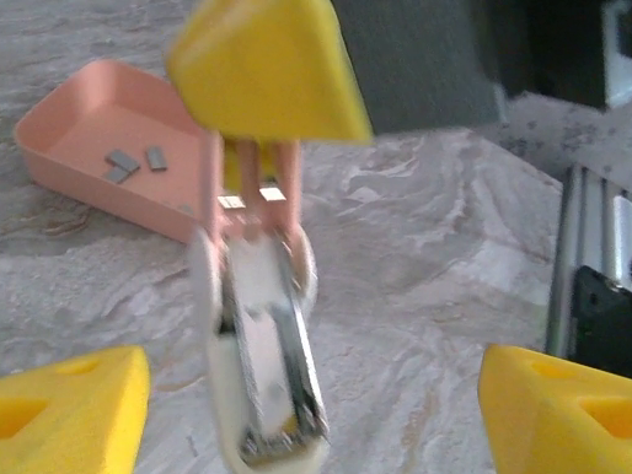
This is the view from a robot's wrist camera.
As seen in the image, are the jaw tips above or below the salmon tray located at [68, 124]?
below

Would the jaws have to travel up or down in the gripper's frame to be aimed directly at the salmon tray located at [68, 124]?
down

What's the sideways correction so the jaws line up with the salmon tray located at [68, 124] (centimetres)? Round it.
left 21cm

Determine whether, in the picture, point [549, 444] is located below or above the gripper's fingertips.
below

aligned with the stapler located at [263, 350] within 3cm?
yes

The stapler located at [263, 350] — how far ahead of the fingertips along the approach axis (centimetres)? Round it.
2cm

